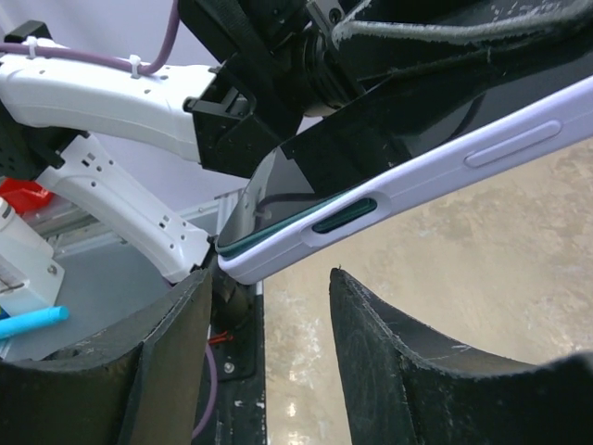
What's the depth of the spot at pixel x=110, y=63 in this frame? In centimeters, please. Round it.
Depth: 31 cm.
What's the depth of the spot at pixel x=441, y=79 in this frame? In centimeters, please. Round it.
Depth: 12 cm.
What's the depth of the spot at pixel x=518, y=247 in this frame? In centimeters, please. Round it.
Depth: 54 cm.
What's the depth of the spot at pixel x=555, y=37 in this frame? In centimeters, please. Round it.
Depth: 10 cm.
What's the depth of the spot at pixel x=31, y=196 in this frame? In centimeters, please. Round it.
Depth: 111 cm.
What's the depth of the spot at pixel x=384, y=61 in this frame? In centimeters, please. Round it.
Depth: 14 cm.
